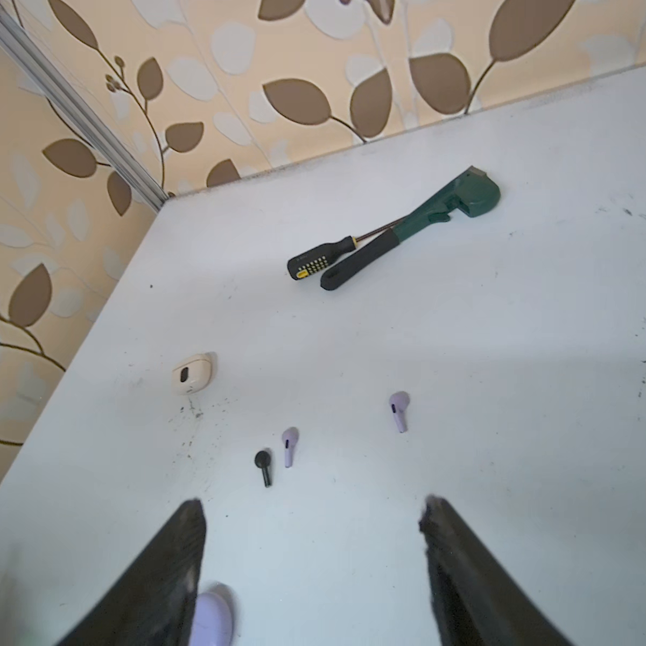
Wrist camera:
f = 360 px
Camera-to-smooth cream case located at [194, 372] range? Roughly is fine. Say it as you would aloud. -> Eighteen inches.
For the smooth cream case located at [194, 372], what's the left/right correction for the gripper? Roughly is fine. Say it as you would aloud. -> Six inches left.
